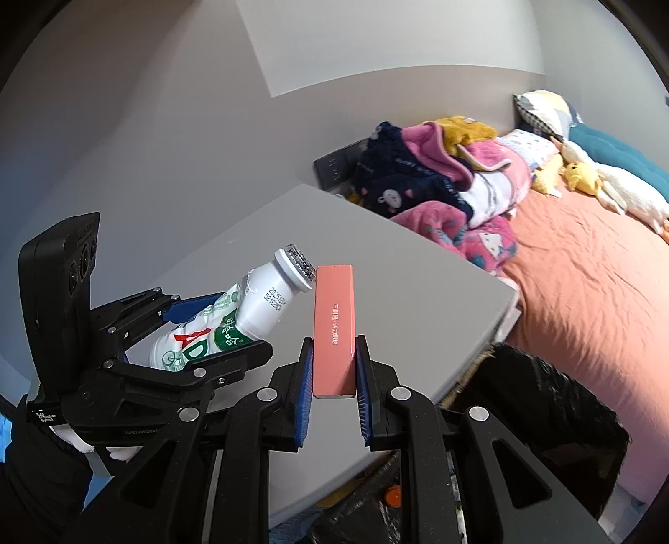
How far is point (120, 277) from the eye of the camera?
404mm

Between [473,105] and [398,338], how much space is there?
107.5 centimetres

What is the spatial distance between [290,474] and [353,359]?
0.169m

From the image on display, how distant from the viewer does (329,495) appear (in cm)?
20.8

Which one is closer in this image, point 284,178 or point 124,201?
point 124,201

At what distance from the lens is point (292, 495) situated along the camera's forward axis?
0.552ft

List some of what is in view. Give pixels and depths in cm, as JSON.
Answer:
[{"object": "black bin bag", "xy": [539, 397], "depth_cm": 25.5}, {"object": "grey table", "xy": [417, 317], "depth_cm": 26.5}, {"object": "slim salmon-pink box", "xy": [334, 330], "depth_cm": 11.4}]

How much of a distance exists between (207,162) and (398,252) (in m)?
0.394

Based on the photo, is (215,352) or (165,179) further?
(165,179)

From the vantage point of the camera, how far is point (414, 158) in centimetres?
46.5

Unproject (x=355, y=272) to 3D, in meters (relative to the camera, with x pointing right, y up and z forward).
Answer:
(0.026, 0.012, 0.333)

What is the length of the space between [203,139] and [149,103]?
0.464 feet

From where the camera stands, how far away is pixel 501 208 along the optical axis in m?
0.585

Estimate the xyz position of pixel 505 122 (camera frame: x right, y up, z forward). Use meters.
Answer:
(0.945, 0.882, 0.979)

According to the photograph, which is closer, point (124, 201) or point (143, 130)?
point (143, 130)

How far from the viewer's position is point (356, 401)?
22.2 centimetres

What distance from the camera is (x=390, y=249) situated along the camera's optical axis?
346 millimetres

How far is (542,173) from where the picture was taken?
0.762 meters
